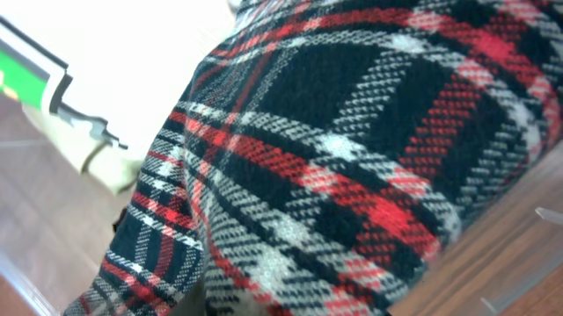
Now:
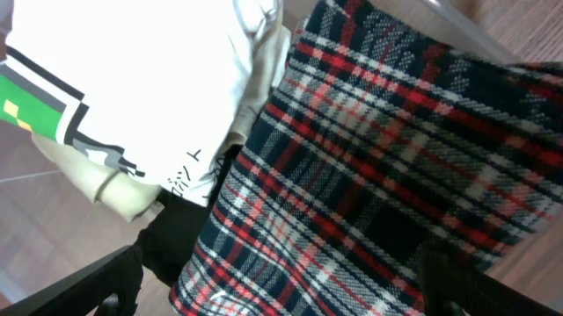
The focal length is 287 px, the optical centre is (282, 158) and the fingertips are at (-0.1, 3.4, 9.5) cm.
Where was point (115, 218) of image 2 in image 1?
[102, 191]
